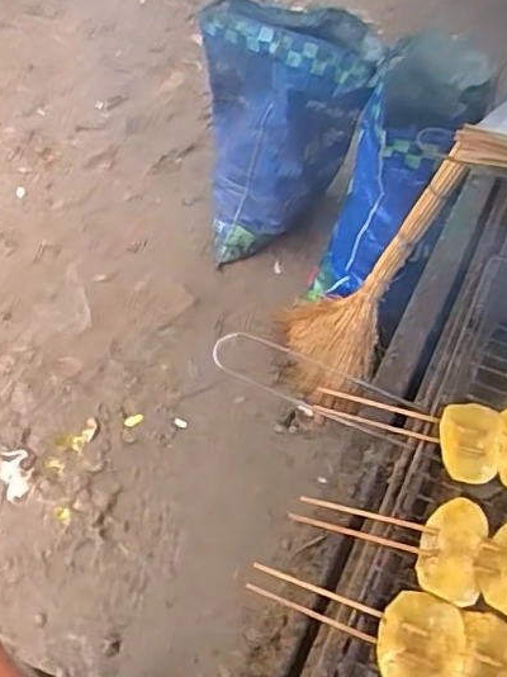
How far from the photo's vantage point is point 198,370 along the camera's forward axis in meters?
1.39

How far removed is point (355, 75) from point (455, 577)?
1.00 meters

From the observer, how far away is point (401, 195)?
117.0 centimetres

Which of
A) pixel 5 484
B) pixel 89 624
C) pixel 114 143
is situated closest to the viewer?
pixel 89 624

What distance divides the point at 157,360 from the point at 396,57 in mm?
693

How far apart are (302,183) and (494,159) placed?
2.548 feet

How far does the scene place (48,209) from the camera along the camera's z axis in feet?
5.37

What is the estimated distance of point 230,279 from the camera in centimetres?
153.3

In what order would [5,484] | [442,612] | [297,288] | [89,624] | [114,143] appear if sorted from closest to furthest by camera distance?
[442,612] → [89,624] → [5,484] → [297,288] → [114,143]

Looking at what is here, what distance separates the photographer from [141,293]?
1518 mm

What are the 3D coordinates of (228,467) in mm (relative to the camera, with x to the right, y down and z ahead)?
(-44, 228, 1289)

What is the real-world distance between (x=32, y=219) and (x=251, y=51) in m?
0.65

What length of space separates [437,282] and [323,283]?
0.52 metres

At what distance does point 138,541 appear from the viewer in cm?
123.1

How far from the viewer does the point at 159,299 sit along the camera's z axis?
1.50 metres

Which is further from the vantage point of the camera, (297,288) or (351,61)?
(297,288)

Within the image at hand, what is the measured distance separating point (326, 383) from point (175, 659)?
0.54 meters

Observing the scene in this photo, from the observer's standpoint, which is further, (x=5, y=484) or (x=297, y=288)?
(x=297, y=288)

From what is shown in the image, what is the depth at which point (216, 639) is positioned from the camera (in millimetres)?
1126

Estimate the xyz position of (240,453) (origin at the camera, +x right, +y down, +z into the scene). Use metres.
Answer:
(-0.024, 0.208, 1.317)

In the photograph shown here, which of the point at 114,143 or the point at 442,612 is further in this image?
the point at 114,143

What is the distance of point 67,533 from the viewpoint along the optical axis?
1.24 m

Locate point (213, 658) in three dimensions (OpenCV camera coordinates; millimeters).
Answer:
(-62, 498, 1124)
